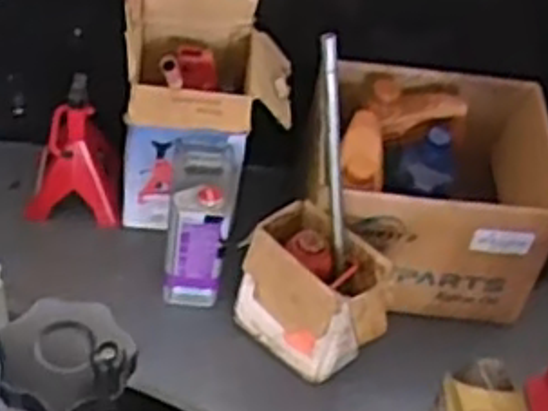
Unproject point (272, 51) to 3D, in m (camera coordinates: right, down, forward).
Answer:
(-0.004, -0.263, 1.757)

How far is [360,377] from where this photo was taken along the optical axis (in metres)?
1.722

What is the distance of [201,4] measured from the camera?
5.582 feet

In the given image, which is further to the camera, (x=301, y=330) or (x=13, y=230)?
(x=13, y=230)

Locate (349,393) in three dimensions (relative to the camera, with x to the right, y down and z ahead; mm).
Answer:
(125, 311, 1684)

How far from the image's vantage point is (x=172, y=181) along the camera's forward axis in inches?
65.98

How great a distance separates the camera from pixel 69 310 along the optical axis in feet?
1.670

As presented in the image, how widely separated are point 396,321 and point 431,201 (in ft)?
0.901

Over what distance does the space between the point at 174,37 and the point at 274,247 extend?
1.344ft

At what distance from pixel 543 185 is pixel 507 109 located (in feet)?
0.540

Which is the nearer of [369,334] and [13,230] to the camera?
[369,334]

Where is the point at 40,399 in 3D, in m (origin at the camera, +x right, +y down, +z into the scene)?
(-0.112, 0.093, 0.480)

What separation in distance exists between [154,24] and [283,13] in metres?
0.232

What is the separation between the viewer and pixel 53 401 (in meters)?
0.482

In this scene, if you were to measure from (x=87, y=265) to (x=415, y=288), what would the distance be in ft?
1.960

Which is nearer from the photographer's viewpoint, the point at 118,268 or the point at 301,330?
the point at 301,330

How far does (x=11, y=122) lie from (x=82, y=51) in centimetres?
19.4

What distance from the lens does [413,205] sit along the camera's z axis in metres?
1.647

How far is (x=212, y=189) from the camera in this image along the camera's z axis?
164.9 centimetres

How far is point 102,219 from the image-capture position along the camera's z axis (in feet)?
5.970

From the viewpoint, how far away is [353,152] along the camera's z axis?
5.481 ft
